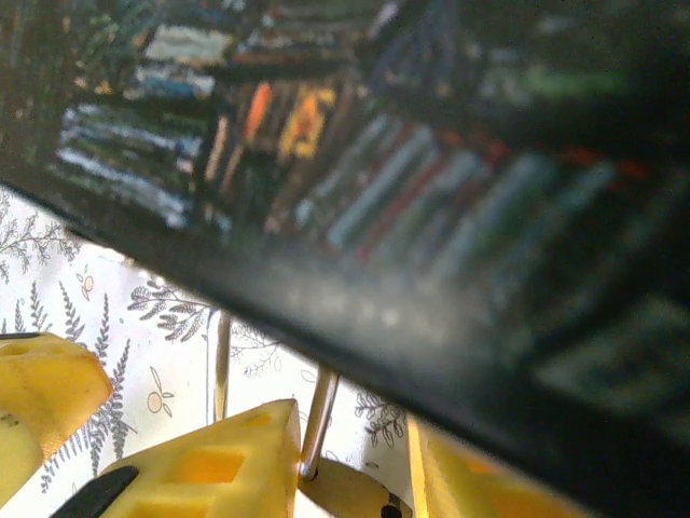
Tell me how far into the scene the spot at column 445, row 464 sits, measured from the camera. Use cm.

~6.4 centimeters

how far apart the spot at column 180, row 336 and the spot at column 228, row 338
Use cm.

~2.5 centimeters

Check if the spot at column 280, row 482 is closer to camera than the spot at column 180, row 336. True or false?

true

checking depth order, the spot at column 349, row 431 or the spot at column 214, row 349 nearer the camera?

the spot at column 349, row 431

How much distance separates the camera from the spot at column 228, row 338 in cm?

~14.6 centimeters

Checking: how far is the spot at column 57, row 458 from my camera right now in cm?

~19.3 centimeters

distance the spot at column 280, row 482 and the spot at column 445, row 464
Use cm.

~2.9 centimeters

